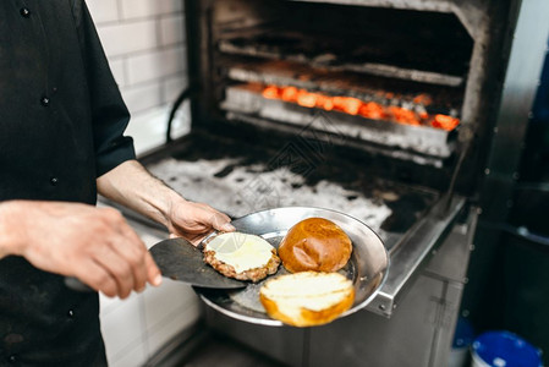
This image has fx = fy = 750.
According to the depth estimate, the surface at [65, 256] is 79.9 cm from the camera.
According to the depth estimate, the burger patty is 95.6 cm from the camera.
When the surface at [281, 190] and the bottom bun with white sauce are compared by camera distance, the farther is the surface at [281, 190].
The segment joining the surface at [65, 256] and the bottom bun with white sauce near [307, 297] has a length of 29.7 cm.
